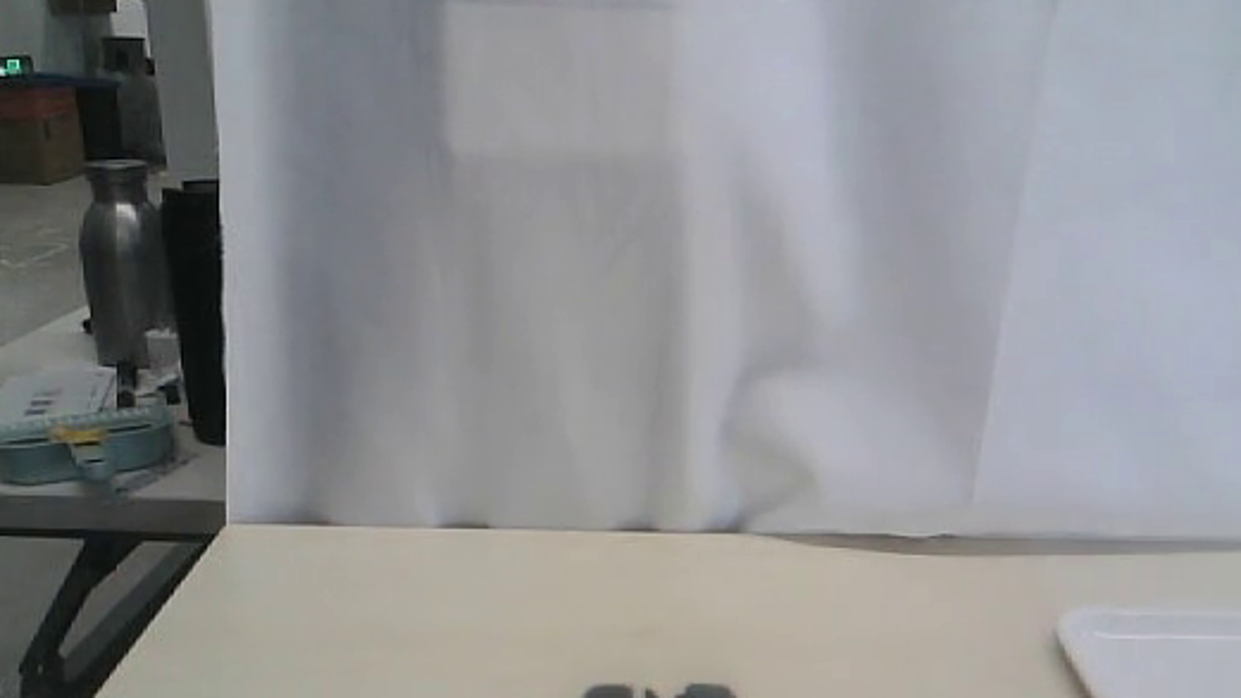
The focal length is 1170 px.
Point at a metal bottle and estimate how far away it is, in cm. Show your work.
Pixel: (120, 229)
Edges: (109, 160), (138, 365)
Size in pixels = sqrt((138 - 109)**2 + (365 - 160)**2) = 207 px
True size ~ 18.0 cm
Depth = focal length * true size / size in pixels = 1170 * 18.0 / 207 = 101.7 cm
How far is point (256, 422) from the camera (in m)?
0.704
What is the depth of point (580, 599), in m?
0.649
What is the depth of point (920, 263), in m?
0.648
